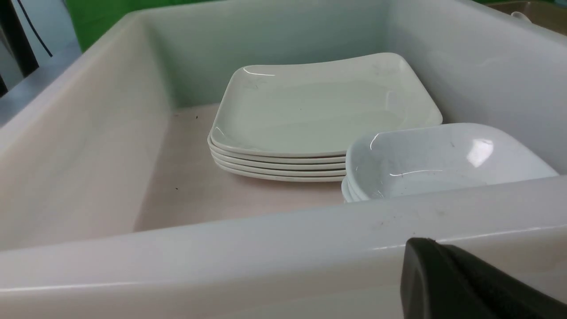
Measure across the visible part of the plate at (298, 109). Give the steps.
Actual size ~ 24.6 cm
Opposite edges: (215, 118), (430, 97)
Size in pixels = sqrt((430 - 215)**2 + (118 - 97)**2) = 216 px
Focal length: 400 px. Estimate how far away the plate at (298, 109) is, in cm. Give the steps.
Distance = focal length * actual size / size in pixels = 400 * 24.6 / 216 = 45.6 cm
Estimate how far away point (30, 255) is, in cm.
15.6
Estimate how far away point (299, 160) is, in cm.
37.7
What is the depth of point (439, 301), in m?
0.085
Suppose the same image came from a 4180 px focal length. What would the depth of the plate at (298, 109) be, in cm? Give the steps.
Distance = focal length * actual size / size in pixels = 4180 * 24.6 / 216 = 476.1 cm
